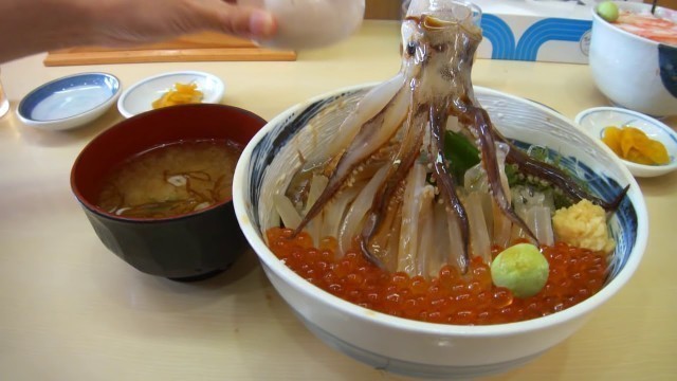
<question>Which would be longer on a tape measure, the small white bowl @ (x=163, y=85) or the yellow pickled vegetable @ (x=635, y=146)?</question>
<answer>the small white bowl</answer>
<question>Check the length of the blue and white ceramic bowl @ (x=69, y=101). I need it in cm. Round it.</question>
<answer>9 cm</answer>
<question>How far from the small white bowl @ (x=163, y=85) is the yellow pickled vegetable @ (x=635, y=146)? I need it in cm. Round it.</question>
<answer>39 cm</answer>
<question>Does the wasabi ball @ (x=520, y=270) measure less than 1 cm from side to side?</question>
<answer>no</answer>
<question>Of the wasabi ball @ (x=520, y=270) and the small white bowl @ (x=163, y=85), which is a longer way from the camera?</question>
<answer>the small white bowl</answer>
